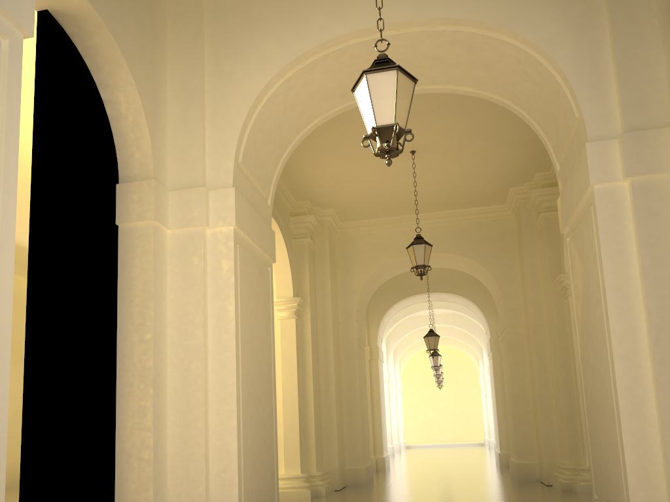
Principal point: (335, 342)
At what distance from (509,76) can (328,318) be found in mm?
7731

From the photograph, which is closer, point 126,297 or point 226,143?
point 126,297

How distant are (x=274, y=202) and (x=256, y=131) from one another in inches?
200

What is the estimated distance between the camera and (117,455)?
5.55 metres

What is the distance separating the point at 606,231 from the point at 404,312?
61.4ft

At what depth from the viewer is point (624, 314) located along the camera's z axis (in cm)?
522

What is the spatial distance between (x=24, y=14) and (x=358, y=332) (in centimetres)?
1170

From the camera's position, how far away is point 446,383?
39961 millimetres

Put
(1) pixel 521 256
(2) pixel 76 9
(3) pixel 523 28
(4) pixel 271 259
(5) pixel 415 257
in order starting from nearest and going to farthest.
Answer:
(2) pixel 76 9
(3) pixel 523 28
(4) pixel 271 259
(5) pixel 415 257
(1) pixel 521 256

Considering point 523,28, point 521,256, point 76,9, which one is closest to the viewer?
point 76,9

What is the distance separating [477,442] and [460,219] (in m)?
22.7

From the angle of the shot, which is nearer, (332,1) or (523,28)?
(523,28)

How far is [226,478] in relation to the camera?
573cm

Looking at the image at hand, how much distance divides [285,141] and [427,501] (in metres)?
6.81

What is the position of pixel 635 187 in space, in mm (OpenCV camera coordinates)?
(2760, -1425, 5260)

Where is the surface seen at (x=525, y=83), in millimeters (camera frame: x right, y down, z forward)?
(2136, -2903, 6416)

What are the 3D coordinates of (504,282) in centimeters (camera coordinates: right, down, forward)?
(410, -144, 1385)

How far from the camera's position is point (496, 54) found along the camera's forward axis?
6277 mm

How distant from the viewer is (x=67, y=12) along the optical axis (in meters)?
5.07

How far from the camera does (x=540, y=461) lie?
41.8 feet

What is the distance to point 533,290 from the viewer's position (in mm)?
12709

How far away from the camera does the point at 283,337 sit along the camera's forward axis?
12504 millimetres
